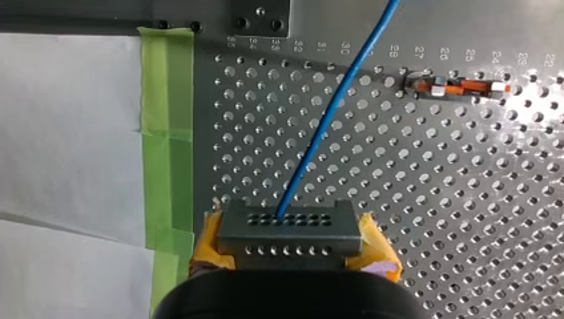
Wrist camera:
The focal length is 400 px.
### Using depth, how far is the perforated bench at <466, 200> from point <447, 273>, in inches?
2.8

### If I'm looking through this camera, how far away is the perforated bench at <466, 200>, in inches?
13.8

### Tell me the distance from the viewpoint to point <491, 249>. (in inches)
14.1

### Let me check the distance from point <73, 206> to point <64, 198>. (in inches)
0.5

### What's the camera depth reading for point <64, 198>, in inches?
16.6

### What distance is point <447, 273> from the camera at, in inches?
14.5

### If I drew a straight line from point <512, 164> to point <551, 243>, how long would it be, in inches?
3.2

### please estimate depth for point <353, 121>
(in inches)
13.8

